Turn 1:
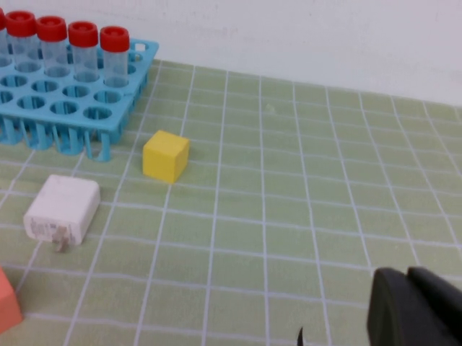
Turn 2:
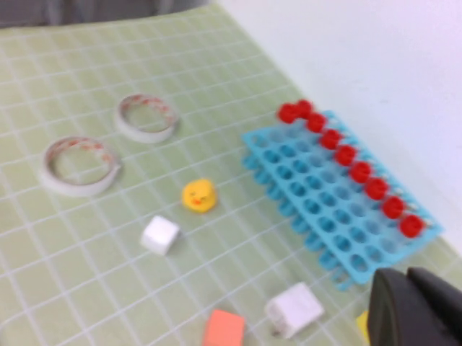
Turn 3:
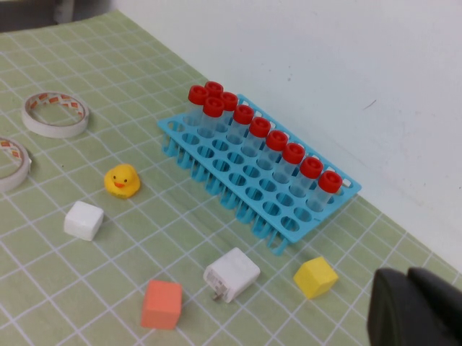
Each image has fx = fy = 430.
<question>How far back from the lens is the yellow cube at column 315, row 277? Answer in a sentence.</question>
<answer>From the lens, the yellow cube at column 315, row 277 is about 21.4 inches away.</answer>
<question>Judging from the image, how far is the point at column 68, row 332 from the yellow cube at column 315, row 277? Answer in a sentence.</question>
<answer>The actual distance between the point at column 68, row 332 and the yellow cube at column 315, row 277 is close to 11.4 inches.</answer>
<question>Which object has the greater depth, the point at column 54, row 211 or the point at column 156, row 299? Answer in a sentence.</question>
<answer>Of the point at column 54, row 211 and the point at column 156, row 299, the more remote from the camera is the point at column 54, row 211.</answer>
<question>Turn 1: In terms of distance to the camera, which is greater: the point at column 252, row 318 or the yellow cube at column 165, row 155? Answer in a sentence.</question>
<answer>Between the yellow cube at column 165, row 155 and the point at column 252, row 318, the one that lies farther from the camera is the yellow cube at column 165, row 155.</answer>
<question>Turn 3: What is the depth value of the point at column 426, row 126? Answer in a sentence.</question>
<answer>From where the picture was taken, the point at column 426, row 126 is about 25.6 inches away.</answer>
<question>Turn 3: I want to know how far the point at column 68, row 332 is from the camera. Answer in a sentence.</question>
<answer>From the lens, the point at column 68, row 332 is about 17.3 inches away.</answer>
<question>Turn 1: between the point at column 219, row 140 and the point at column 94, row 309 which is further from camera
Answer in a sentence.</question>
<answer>Measured from the camera, the farther of the point at column 219, row 140 and the point at column 94, row 309 is the point at column 219, row 140.</answer>
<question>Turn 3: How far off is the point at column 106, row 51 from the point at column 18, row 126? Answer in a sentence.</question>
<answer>The distance separating the point at column 18, row 126 and the point at column 106, row 51 is roughly 11.6 inches.</answer>
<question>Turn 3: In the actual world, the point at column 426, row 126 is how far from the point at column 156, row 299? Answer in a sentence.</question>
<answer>From the point at column 426, row 126 to the point at column 156, row 299 it is 18.3 inches.</answer>
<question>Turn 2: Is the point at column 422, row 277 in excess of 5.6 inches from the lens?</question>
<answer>no</answer>
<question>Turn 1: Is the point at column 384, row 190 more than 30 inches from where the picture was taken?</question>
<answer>no</answer>
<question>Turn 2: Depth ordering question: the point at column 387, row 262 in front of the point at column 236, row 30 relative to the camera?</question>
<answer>yes</answer>
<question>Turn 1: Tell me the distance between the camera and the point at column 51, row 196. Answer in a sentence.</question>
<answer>The camera's distance to the point at column 51, row 196 comes out to 14.4 inches.</answer>
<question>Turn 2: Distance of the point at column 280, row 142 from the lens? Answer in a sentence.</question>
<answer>The camera is separated from the point at column 280, row 142 by 26.2 inches.</answer>
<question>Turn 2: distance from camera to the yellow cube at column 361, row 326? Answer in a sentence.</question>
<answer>The camera is separated from the yellow cube at column 361, row 326 by 21.9 inches.</answer>
